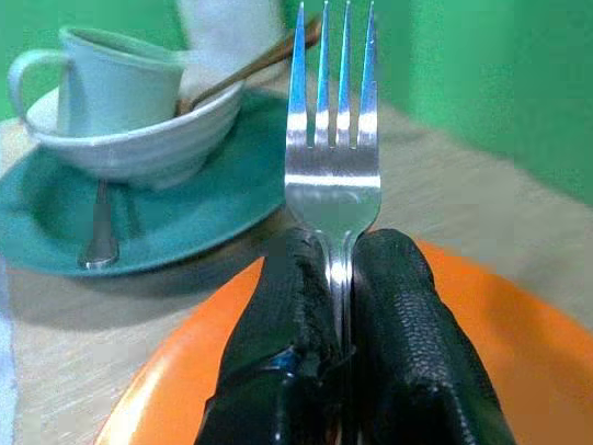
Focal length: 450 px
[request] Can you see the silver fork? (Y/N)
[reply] Y.
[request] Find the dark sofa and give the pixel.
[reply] Not in this picture.
